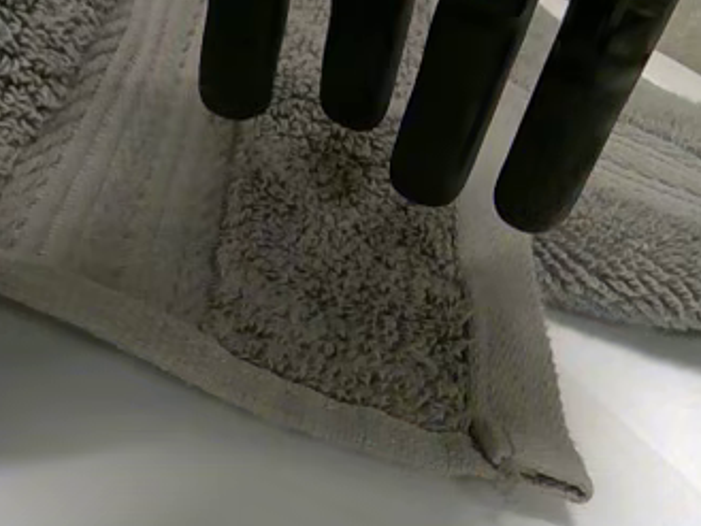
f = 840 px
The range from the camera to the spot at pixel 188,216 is 142 mm.
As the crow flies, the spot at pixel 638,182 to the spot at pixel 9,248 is 154 mm.
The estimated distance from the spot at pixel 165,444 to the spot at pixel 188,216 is 45 mm.
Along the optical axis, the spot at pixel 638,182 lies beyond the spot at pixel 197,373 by 95 mm.
